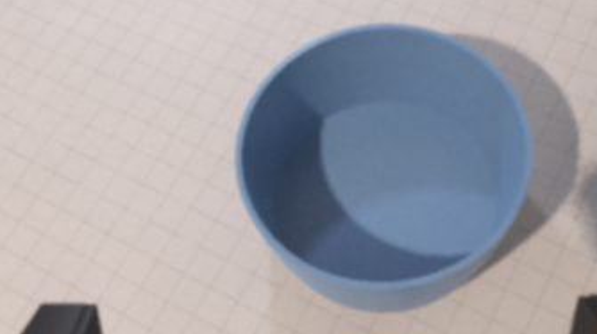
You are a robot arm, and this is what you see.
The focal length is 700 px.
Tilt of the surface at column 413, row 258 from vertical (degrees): 90 deg
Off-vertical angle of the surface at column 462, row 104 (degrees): 6 deg
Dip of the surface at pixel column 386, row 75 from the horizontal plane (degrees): 84 deg
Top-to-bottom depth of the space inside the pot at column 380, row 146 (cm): 8 cm
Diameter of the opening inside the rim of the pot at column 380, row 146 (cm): 16 cm
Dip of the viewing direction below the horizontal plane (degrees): 63 deg
